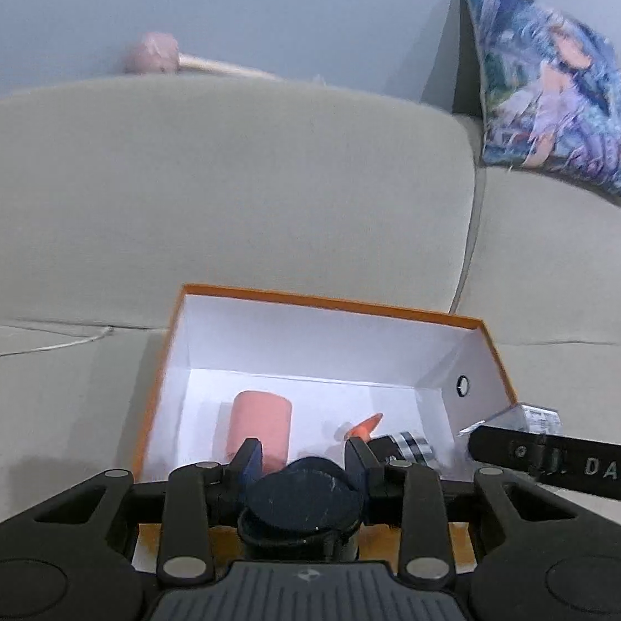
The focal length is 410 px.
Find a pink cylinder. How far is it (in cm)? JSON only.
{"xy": [261, 415], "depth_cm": 34.8}
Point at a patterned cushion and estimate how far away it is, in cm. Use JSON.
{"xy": [553, 90], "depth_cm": 41.6}
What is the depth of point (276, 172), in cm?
44.2
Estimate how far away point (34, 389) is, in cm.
38.4
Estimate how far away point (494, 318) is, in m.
0.584
